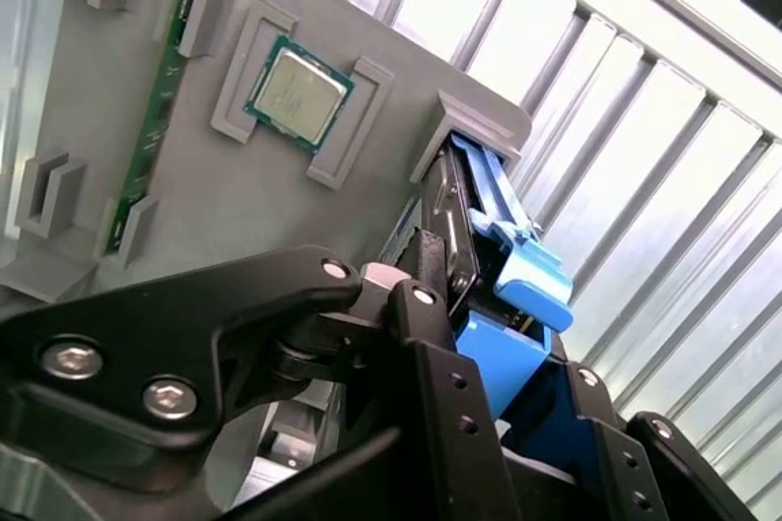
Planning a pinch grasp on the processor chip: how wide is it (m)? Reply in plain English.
It's about 0.036 meters across.

